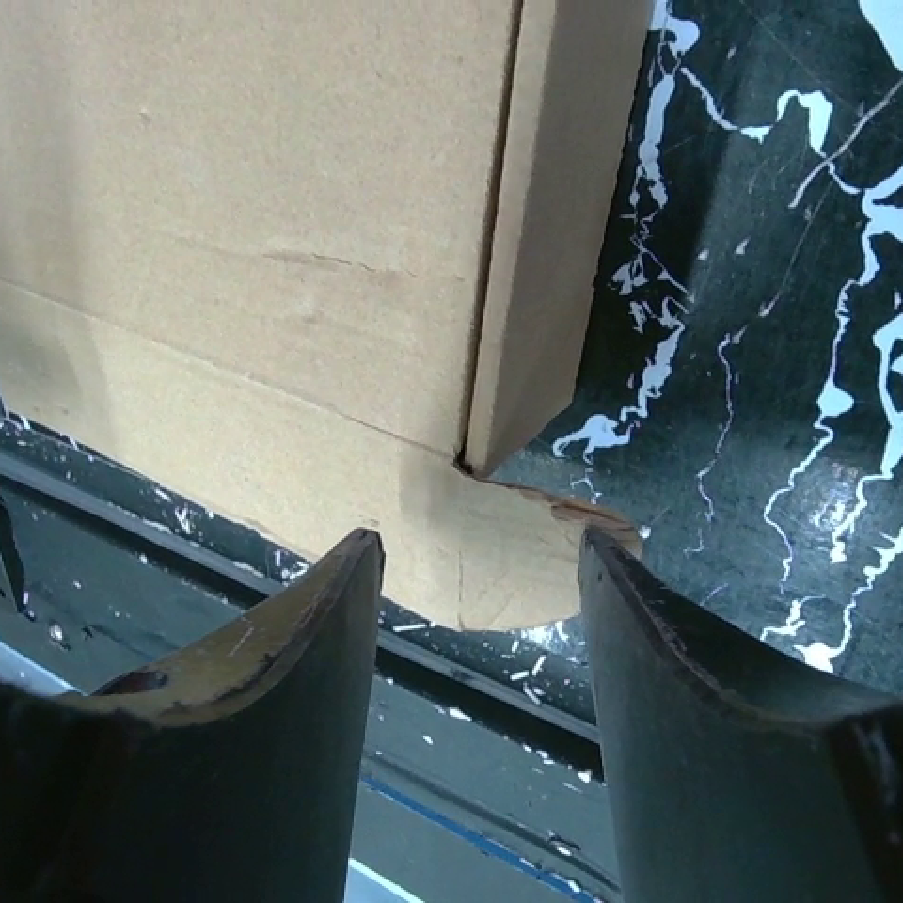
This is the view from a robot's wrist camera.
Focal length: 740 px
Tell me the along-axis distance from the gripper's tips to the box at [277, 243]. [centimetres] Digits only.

5.1

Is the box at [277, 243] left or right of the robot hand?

left

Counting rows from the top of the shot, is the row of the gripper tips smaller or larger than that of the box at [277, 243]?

larger

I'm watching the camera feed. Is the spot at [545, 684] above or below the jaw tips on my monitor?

below

